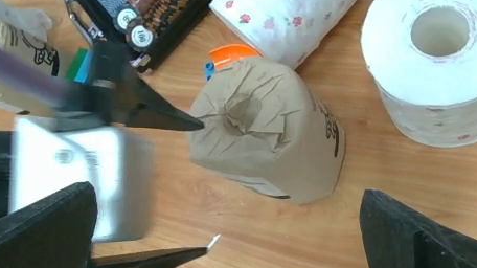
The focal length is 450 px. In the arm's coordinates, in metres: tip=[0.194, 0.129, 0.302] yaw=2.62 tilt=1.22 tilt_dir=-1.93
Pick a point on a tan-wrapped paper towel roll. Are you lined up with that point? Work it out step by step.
Tan-wrapped paper towel roll: pixel (268, 142)
Going straight down, the gripper lands at: (374, 248)
Gap right in the image ≈ -0.053 m
Gap up in the image ≈ 0.074 m
Image right, in the arm's axes = (cos(yaw), sin(yaw)) = (cos(2.62), sin(2.62)) = (-0.867, 0.498)
Image up, in the arm's axes = (-sin(yaw), cos(yaw)) = (-0.498, -0.867)
Move = gap right × image right + gap up × image up = -0.053 × (-0.867, 0.498) + 0.074 × (-0.498, -0.867) = (0.009, -0.091) m
New position = tip + move = (0.194, 0.129) + (0.009, -0.091) = (0.203, 0.038) m
Distance to move = √(0.009² + (-0.091)²) = 0.091 m
Lined up (within 0.02 m)? 0.091 ≥ 0.02, so no
